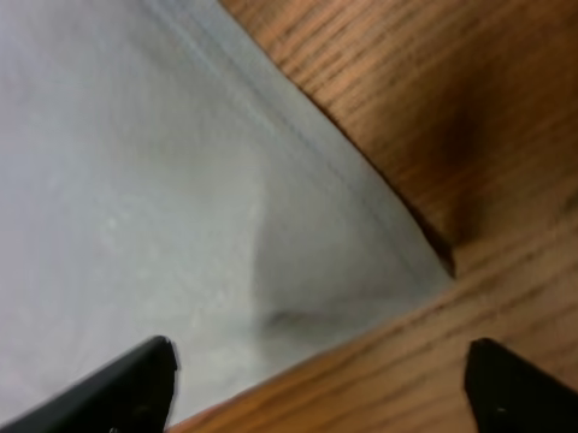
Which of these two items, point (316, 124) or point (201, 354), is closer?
point (316, 124)

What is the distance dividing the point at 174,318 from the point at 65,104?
0.286 feet

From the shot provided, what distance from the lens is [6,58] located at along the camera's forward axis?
13.9 centimetres

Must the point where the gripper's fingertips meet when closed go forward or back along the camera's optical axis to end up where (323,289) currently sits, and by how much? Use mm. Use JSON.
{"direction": "forward", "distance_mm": 41}

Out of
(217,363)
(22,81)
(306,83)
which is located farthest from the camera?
(217,363)

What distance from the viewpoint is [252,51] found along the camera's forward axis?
0.114 m

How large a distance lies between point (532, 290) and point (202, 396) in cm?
13.7

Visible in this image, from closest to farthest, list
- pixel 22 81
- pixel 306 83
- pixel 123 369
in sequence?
pixel 123 369
pixel 306 83
pixel 22 81

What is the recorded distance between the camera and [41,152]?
0.149m

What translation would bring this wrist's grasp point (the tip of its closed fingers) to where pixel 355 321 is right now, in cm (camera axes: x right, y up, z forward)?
(1.6, -0.3, 4.2)

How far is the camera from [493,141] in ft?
0.338

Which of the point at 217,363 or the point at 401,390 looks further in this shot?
the point at 217,363

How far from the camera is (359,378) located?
14.5 centimetres

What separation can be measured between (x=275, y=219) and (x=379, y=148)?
42mm

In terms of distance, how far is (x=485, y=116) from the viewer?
10.1 cm

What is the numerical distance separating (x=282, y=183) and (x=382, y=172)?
1.25 inches

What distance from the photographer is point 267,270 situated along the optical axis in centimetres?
13.9

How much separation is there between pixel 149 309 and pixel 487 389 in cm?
12.8

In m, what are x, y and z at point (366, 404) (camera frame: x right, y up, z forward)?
(0.030, -0.073, 0.148)

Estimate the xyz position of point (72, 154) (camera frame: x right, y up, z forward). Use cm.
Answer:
(-7.7, 2.2, 14.5)

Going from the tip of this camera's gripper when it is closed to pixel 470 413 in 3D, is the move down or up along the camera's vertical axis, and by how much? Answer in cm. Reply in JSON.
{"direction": "down", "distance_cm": 3.7}

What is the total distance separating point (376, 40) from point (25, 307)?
0.183m

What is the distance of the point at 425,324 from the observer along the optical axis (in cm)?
12.9

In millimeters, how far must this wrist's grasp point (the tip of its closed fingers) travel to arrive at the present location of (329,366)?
57

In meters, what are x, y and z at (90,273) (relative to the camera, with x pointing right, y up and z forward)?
(-0.079, -0.023, 0.164)

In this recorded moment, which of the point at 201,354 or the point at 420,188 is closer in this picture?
the point at 420,188

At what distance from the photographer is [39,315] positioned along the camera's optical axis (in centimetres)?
18.2
